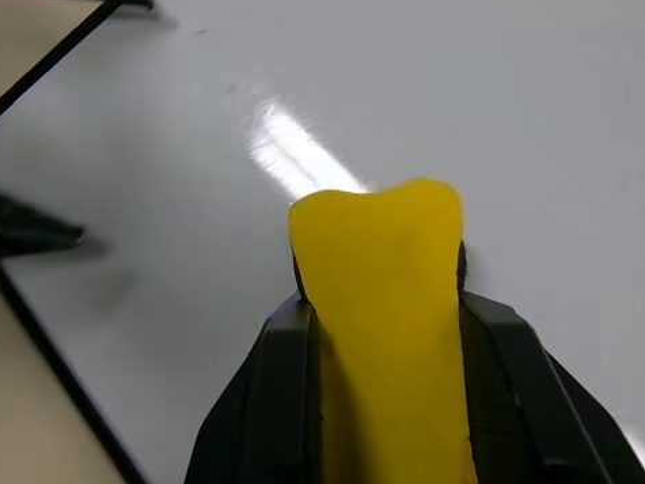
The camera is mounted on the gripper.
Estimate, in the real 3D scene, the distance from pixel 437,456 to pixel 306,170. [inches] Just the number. 3.0
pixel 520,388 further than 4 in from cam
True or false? False.
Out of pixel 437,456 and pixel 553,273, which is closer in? pixel 437,456
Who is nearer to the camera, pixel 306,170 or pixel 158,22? pixel 306,170
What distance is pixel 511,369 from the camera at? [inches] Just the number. 2.8
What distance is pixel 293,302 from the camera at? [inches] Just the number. 4.2
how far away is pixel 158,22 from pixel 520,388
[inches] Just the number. 5.7
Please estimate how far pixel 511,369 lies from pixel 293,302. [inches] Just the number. 1.9
